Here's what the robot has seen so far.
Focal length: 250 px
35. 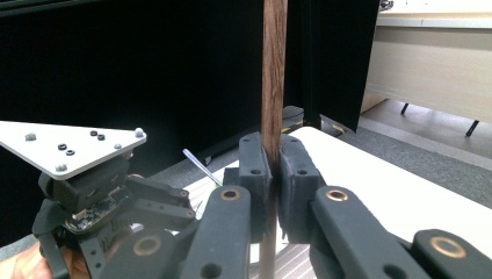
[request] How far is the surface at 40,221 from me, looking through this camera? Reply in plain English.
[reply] Close to 0.16 metres.
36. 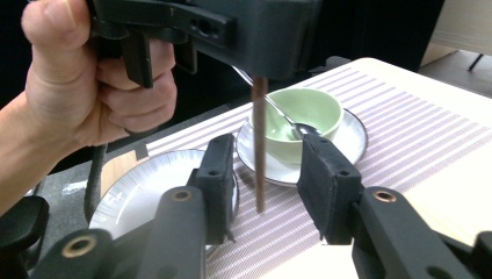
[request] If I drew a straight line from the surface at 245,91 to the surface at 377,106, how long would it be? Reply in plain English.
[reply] About 1.14 metres, straight-line.
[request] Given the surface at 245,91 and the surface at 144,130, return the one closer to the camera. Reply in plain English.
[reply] The surface at 144,130 is closest.
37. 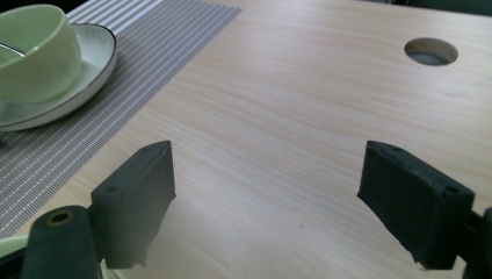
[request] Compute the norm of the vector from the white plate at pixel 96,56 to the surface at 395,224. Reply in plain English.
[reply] 0.37 metres
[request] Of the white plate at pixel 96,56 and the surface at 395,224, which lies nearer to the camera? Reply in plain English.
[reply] The surface at 395,224 sits closer.
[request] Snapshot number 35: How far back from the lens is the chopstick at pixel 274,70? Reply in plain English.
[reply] 0.09 metres.
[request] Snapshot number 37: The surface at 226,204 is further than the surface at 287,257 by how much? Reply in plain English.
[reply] It's 0.03 metres deeper.
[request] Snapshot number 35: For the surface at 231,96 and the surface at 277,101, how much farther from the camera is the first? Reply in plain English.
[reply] Close to 1.44 metres.
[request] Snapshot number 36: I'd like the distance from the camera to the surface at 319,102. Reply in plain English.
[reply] Somewhere near 0.36 metres.
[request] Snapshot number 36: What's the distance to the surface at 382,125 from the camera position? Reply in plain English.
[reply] Looks like 0.39 metres.
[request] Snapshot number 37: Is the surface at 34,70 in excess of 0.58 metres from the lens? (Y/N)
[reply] N
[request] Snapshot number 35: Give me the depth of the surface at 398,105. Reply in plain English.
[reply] It's about 1.98 metres away.
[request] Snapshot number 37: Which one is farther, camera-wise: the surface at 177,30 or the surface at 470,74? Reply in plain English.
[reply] The surface at 177,30 is further.
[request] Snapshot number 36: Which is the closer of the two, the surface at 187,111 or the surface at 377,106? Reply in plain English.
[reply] That would be the surface at 377,106.
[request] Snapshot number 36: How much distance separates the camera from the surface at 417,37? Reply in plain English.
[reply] Roughly 1.19 metres from the viewpoint.
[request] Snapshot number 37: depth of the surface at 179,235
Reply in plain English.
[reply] The camera is 0.19 metres from the surface at 179,235.
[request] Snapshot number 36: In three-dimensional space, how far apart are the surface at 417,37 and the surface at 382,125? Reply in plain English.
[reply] Around 1.10 metres.
